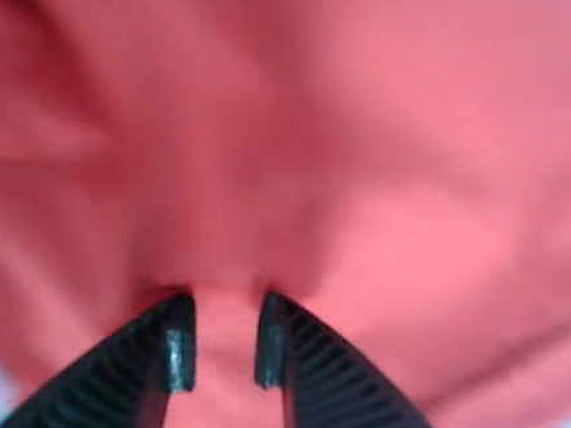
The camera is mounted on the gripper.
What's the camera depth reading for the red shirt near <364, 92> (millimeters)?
129
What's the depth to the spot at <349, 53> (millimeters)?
127
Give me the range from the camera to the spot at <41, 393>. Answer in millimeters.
93
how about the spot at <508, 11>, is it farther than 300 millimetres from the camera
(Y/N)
N.
